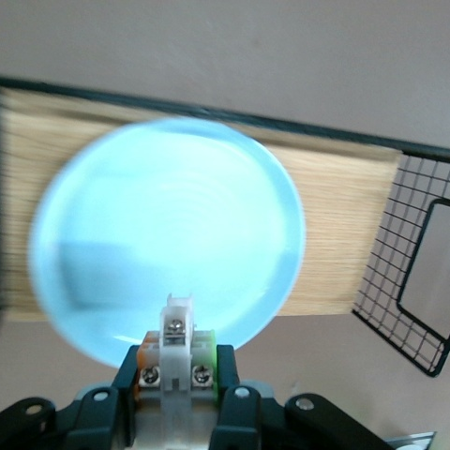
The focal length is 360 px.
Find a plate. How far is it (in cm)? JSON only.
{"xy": [177, 206], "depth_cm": 25.7}
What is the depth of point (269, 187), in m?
0.27
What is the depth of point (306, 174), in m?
0.28
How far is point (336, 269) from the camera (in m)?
0.32
